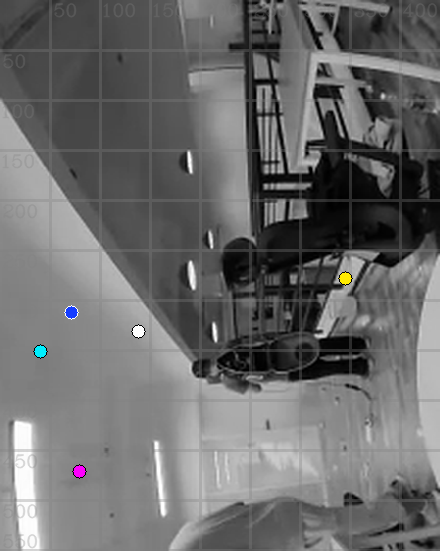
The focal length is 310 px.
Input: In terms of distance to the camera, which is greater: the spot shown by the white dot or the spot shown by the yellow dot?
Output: the spot shown by the white dot
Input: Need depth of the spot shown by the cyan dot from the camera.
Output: 3.75 meters
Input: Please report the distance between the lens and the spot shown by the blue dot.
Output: 3.39 meters
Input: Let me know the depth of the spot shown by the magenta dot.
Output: 3.74 meters
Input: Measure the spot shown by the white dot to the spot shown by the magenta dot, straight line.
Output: 2.09 meters
